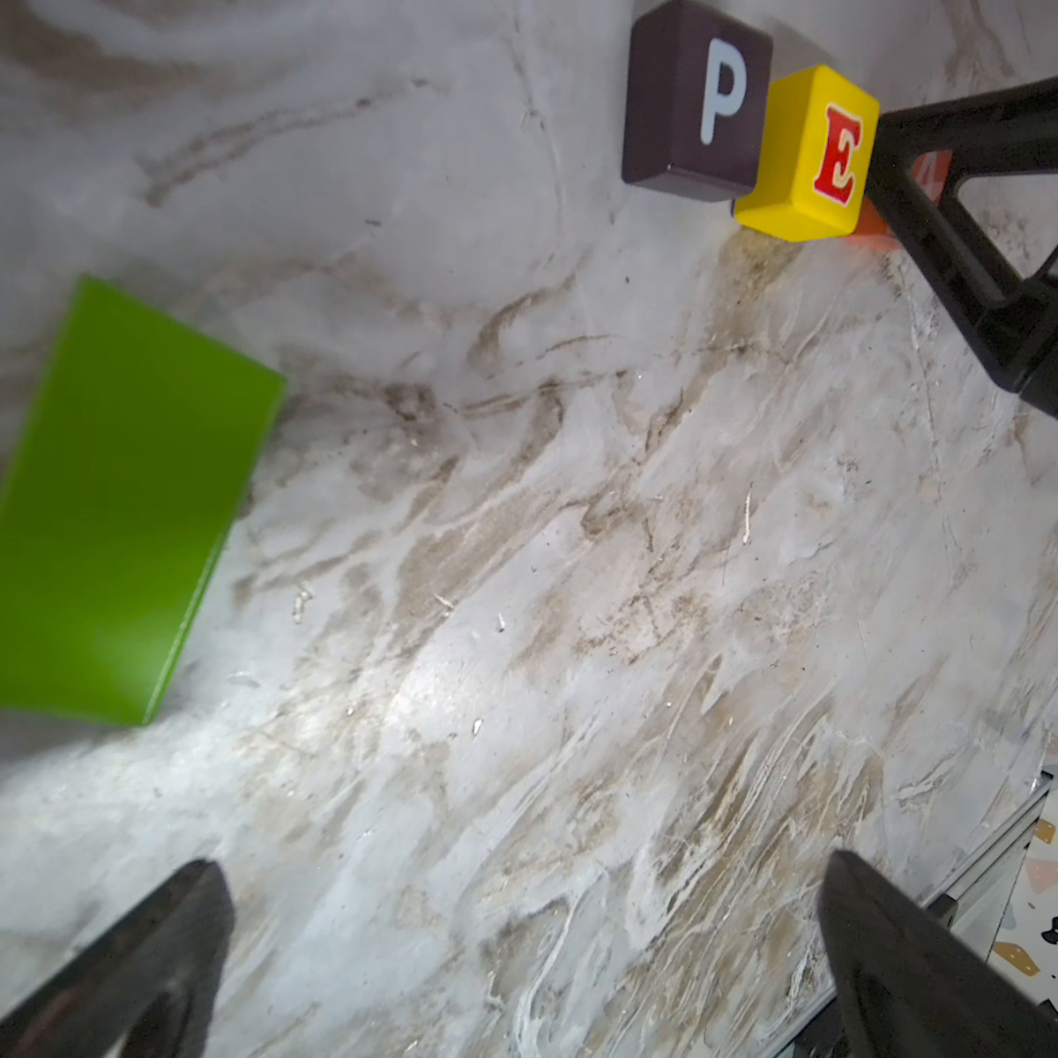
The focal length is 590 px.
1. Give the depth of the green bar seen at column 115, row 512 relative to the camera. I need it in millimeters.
88 millimeters
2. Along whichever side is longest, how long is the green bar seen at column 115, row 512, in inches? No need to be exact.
2 inches
